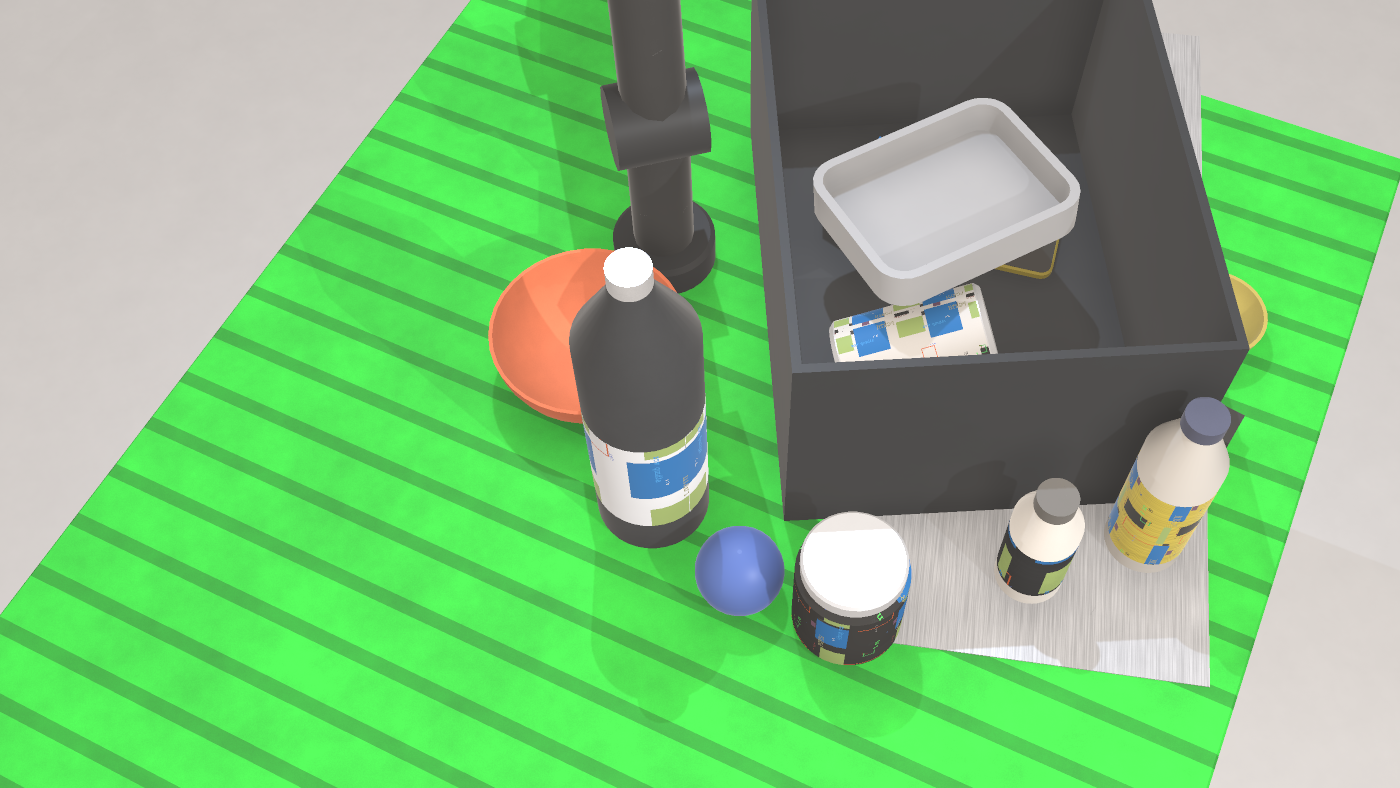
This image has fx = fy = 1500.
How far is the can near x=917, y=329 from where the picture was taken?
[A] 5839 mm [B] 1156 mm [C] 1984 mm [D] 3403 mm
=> [B]
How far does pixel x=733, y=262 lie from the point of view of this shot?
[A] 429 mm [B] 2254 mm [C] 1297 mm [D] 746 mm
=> [C]
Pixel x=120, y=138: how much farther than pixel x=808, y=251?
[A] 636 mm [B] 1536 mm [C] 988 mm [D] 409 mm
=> [C]
